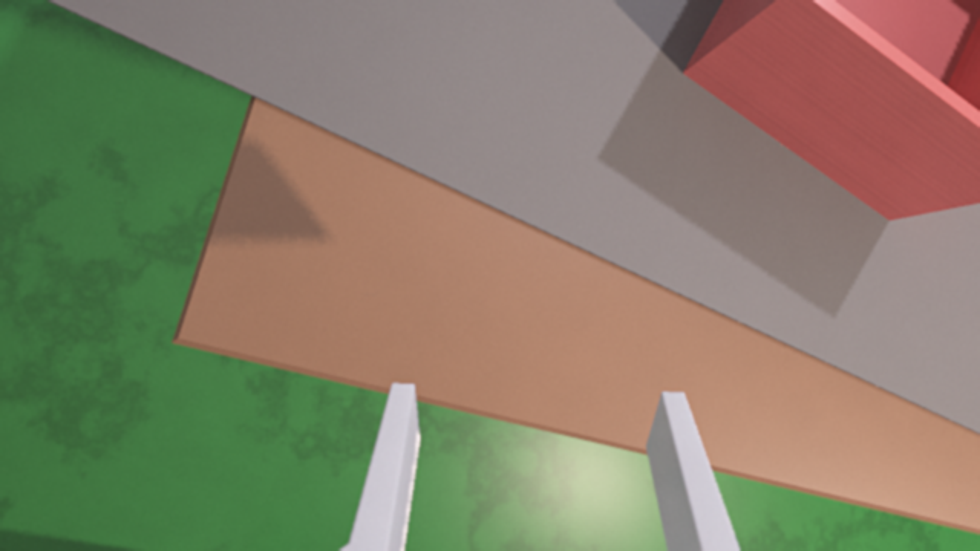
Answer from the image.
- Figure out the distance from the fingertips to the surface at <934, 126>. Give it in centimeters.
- around 16 cm
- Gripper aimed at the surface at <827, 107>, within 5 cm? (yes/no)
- no
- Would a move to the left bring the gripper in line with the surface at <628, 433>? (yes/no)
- no
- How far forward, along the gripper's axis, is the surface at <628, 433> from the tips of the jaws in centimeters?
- around 4 cm
